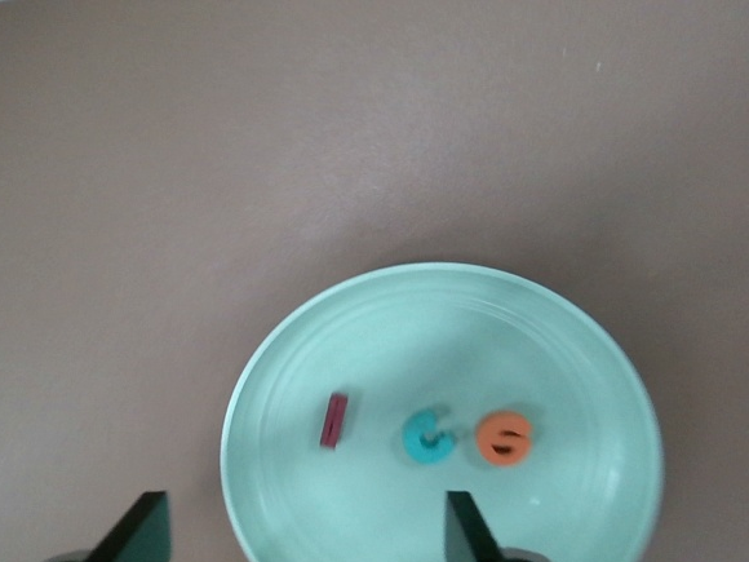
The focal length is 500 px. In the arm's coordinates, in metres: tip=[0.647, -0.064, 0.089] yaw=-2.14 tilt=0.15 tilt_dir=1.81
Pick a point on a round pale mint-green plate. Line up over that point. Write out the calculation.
Round pale mint-green plate: at (310, 363)
Going straight down, the gripper lands at: (335, 412)
Gap right in the image ≈ -0.011 m
Gap up in the image ≈ 0.024 m
Image right, in the arm's axes = (cos(yaw), sin(yaw)) = (cos(-2.14), sin(-2.14)) = (-0.539, -0.842)
Image up, in the arm's axes = (-sin(yaw), cos(yaw)) = (0.842, -0.539)
Move = gap right × image right + gap up × image up = -0.011 × (-0.539, -0.842) + 0.024 × (0.842, -0.539) = (0.026, -0.004) m
New position = tip + move = (0.647, -0.064) + (0.026, -0.004) = (0.673, -0.068) m
Length of the move = √(0.026² + (-0.004)²) = 0.026 m
Lined up before the move (within 0.02 m)? 0.026 ≥ 0.02, so no
